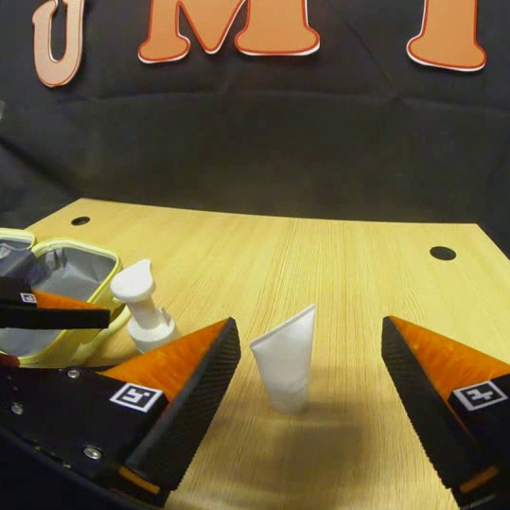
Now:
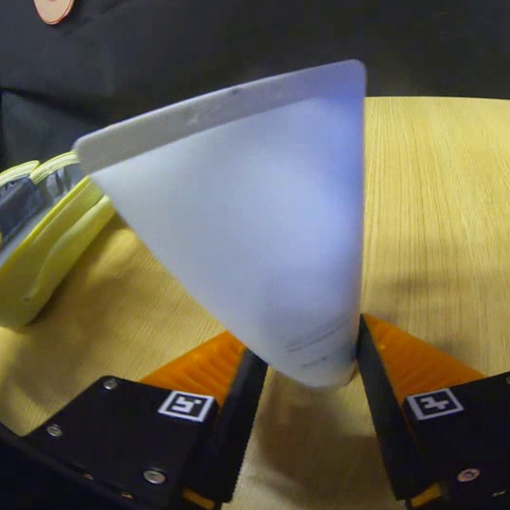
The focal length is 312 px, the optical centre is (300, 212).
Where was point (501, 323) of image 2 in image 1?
[390, 397]
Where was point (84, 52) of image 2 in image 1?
[73, 128]
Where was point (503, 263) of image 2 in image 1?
hidden
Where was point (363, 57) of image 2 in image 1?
[316, 183]
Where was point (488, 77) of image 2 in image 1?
[413, 205]
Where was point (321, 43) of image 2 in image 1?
[281, 172]
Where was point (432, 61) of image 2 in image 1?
[368, 192]
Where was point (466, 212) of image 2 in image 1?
[373, 328]
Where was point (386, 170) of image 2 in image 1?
[321, 294]
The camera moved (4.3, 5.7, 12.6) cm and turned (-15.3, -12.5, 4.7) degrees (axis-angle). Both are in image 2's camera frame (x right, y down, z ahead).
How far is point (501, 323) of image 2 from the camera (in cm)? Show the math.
Same point in image 1: (390, 397)
Lens distortion: too large to triangulate
Depth ≈ 15.5 cm
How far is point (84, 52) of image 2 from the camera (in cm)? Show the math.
Same point in image 1: (73, 128)
Lens distortion: too large to triangulate
Depth ≈ 46.8 cm
